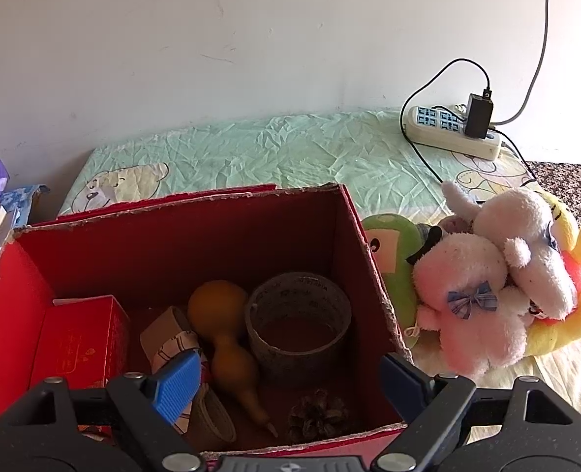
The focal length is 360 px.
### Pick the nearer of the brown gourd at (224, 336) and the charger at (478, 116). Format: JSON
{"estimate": "brown gourd"}

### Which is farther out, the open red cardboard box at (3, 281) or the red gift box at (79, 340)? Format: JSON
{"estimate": "red gift box"}

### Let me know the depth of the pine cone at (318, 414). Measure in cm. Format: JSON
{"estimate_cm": 21.7}

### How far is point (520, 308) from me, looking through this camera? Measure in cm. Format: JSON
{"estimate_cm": 23.2}

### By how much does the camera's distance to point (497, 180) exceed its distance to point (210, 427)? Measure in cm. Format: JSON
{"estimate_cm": 26.4}

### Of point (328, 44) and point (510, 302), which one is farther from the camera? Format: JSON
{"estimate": "point (328, 44)"}

